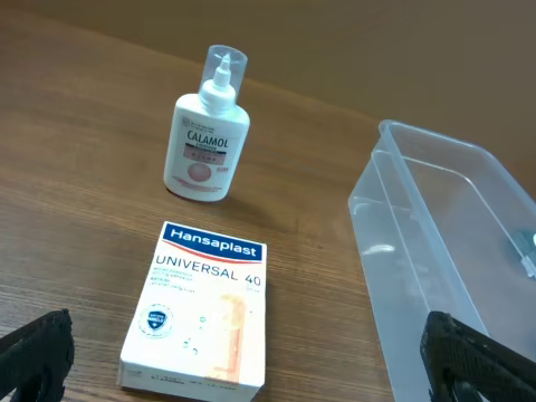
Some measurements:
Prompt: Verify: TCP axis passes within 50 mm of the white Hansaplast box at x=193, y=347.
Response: No.

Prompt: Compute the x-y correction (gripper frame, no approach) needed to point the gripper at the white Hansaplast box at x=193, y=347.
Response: It's 31 mm to the left and 93 mm down.

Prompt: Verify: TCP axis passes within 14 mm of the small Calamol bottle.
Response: No.

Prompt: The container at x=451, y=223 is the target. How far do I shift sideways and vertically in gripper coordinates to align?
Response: Aligning the claw with the container at x=451, y=223 in the gripper's own frame takes 219 mm to the right and 121 mm down.

